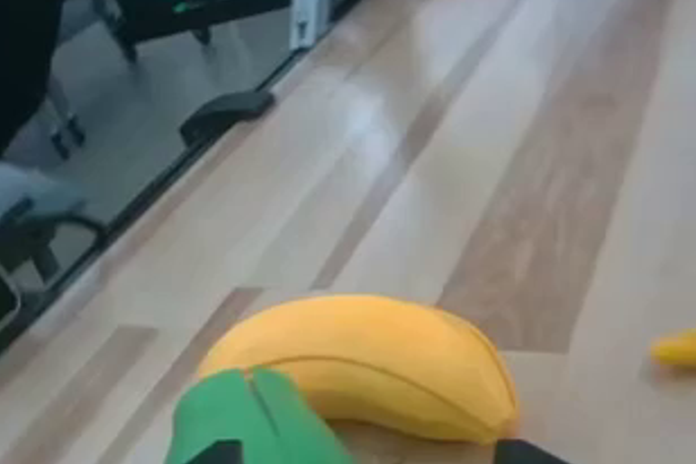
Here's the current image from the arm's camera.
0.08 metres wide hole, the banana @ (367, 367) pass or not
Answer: Yes.
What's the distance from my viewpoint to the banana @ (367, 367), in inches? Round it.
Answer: 7 inches.
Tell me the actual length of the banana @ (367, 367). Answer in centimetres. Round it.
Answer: 8 centimetres.
